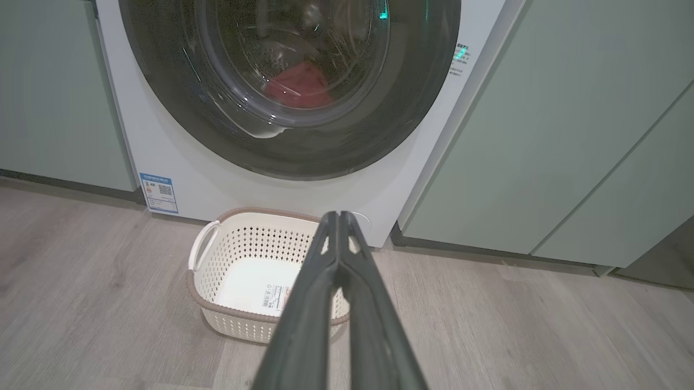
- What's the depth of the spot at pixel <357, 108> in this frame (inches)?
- 18.6 in from the camera.
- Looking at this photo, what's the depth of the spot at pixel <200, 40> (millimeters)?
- It's 413 mm away.
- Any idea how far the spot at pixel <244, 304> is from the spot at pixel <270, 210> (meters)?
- It's about 0.201 m.
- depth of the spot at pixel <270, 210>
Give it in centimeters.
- About 57.1 cm.
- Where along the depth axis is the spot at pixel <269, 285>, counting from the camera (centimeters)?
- I'd estimate 58.9 cm.
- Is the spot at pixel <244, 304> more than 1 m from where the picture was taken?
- no
